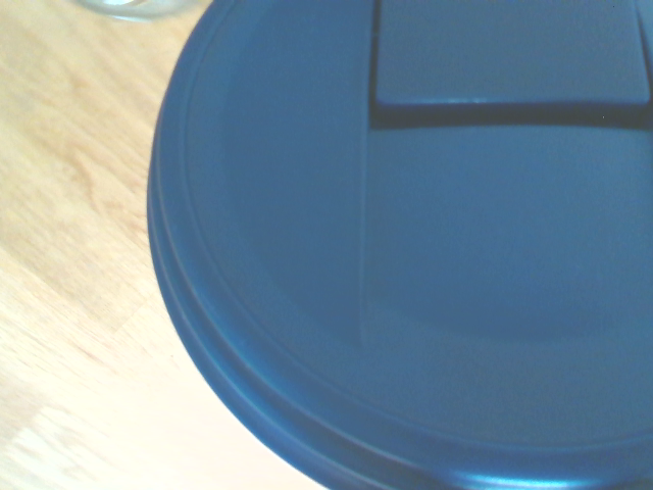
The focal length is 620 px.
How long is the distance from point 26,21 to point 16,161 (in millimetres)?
79

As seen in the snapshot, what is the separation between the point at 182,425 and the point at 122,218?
15.3 centimetres

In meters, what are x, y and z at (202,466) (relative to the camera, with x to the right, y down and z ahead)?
(-0.090, 0.163, 0.448)

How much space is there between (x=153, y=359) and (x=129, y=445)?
6.3cm

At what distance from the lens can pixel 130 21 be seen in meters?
0.366

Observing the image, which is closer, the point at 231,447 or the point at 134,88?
the point at 134,88

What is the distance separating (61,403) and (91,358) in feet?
0.113

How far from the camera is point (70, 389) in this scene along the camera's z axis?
40.7cm

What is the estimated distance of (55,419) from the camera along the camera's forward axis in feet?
1.337

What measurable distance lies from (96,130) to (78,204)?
1.86 inches

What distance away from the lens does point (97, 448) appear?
0.421 metres

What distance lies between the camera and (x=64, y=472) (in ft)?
1.366

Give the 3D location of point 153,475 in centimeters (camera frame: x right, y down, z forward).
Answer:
(-12.2, 16.5, 43.7)

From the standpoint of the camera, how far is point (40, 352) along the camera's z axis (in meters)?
0.396

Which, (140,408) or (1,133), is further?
(140,408)

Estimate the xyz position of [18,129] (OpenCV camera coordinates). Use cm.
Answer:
(-17.9, -6.4, 36.3)

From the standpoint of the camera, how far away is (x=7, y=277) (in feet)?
1.246

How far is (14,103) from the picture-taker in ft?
1.178

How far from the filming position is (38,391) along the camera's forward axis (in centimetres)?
40.0
